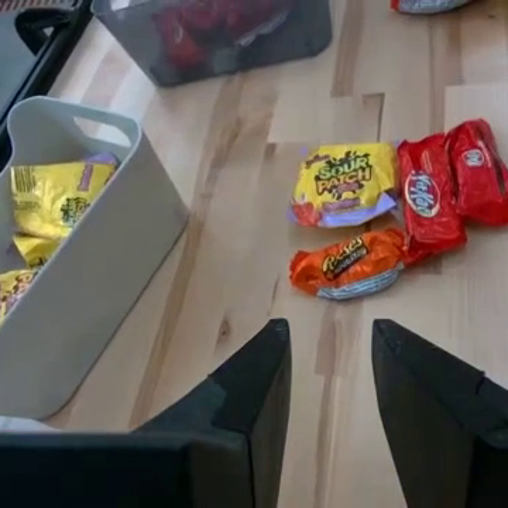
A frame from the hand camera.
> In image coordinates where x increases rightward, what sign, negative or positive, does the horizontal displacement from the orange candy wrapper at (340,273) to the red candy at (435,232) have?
Positive
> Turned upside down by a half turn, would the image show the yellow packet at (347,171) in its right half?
No
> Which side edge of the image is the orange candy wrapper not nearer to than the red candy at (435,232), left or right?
Right
